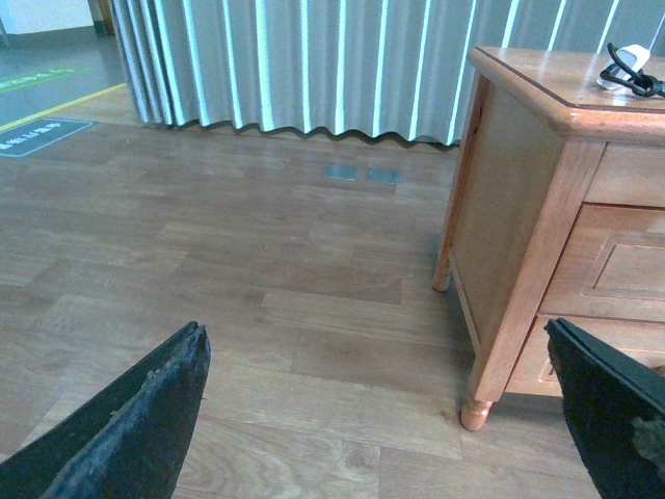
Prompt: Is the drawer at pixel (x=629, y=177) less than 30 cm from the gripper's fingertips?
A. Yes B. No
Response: B.

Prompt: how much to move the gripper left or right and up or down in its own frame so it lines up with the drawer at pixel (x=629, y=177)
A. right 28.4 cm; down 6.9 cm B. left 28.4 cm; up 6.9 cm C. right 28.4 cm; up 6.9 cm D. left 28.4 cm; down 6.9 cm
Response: A.

